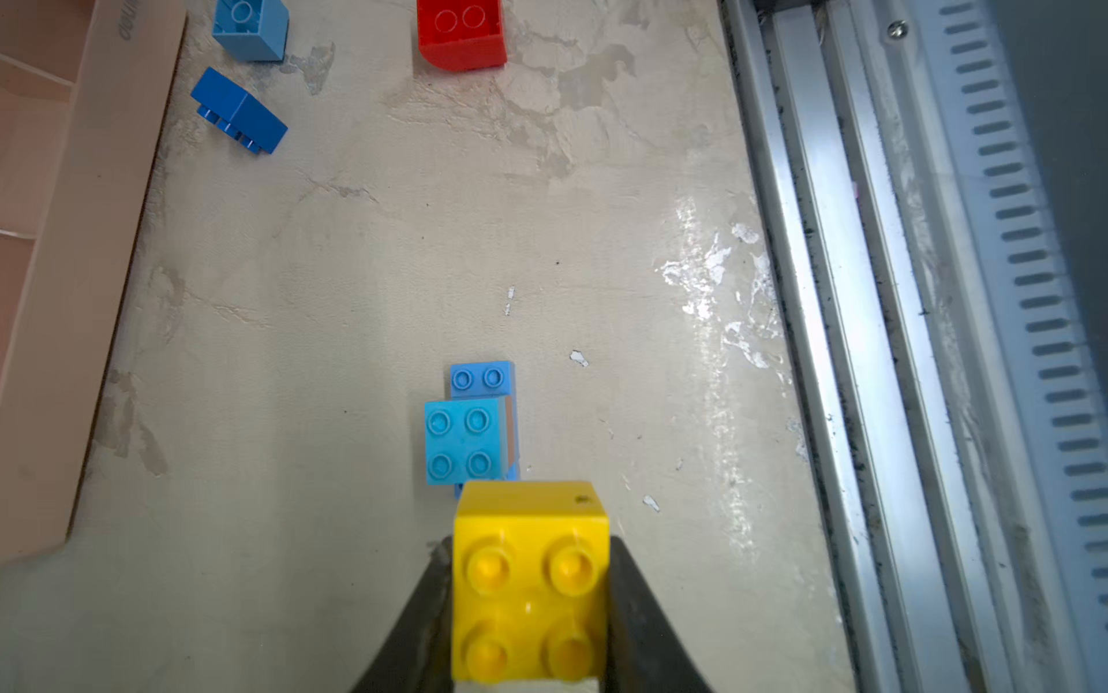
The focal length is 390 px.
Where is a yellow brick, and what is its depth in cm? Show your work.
Location: (528, 528)
Edges: (453, 581), (606, 583)
Size in the image = √((606 - 453)² + (583 - 581)²) = 153 px
Actual size ≈ 2.9 cm
Depth = focal length × actual size / size in the image = 390 × 2.9 / 153 = 7.4 cm
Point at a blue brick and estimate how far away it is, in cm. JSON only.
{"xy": [251, 22], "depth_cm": 22.6}
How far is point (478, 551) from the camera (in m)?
0.071
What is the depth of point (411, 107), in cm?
23.4
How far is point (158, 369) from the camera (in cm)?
22.9
